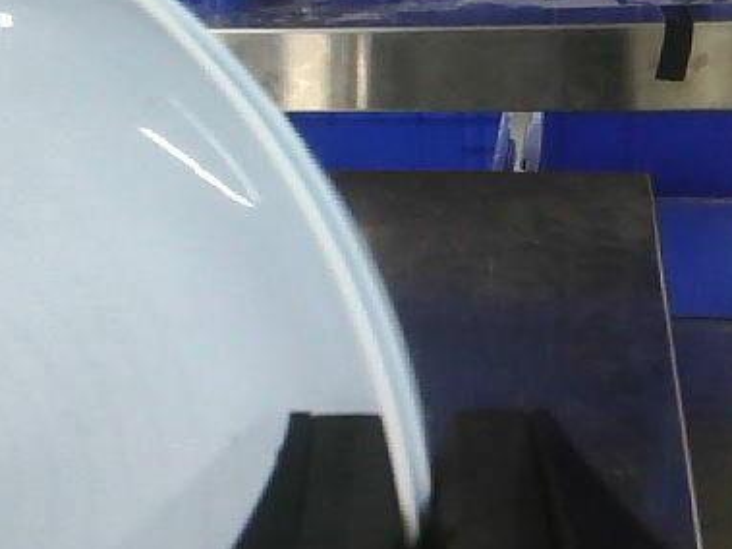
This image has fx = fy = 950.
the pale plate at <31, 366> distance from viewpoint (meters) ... 0.172
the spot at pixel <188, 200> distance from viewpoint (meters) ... 0.156
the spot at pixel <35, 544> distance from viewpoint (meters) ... 0.177
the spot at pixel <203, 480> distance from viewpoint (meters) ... 0.161
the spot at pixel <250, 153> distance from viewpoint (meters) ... 0.135
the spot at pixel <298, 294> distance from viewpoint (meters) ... 0.142
